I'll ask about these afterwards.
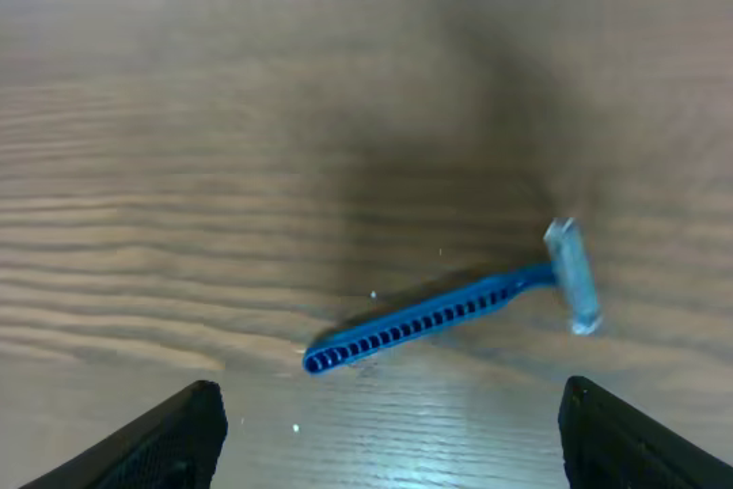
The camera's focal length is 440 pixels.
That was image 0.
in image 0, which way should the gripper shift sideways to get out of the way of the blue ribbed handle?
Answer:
Left.
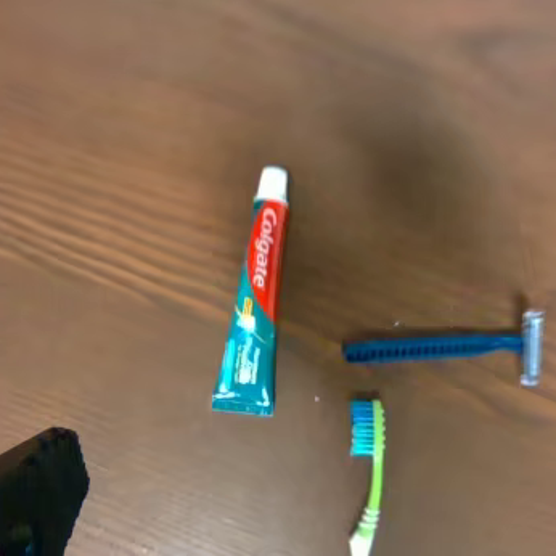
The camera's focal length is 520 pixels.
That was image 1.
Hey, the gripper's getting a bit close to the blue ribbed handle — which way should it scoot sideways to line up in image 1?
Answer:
Right.
